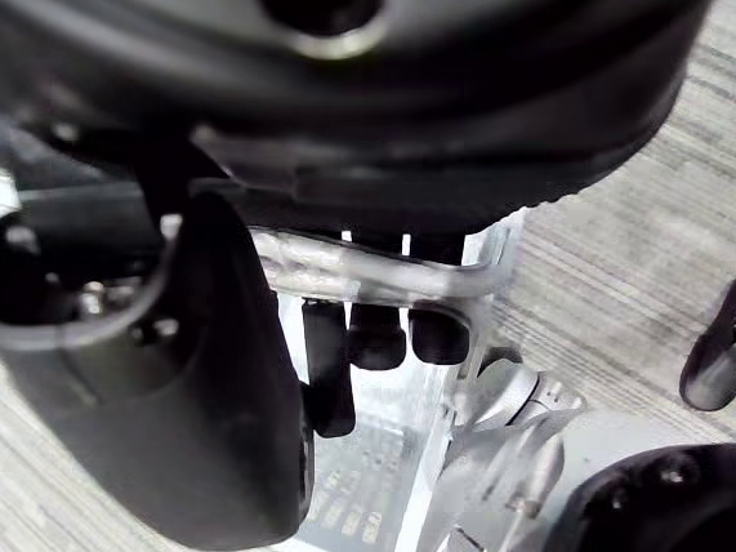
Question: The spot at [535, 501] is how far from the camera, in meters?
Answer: 0.166 m from the camera.

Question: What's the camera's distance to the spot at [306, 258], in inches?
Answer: Around 3.7 in.

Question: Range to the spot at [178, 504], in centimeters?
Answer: 6.9 cm, roughly.

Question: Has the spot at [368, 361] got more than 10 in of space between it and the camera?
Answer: Nope.

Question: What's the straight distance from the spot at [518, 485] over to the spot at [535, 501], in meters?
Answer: Close to 0.013 m.

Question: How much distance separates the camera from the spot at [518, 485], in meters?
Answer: Around 0.178 m.

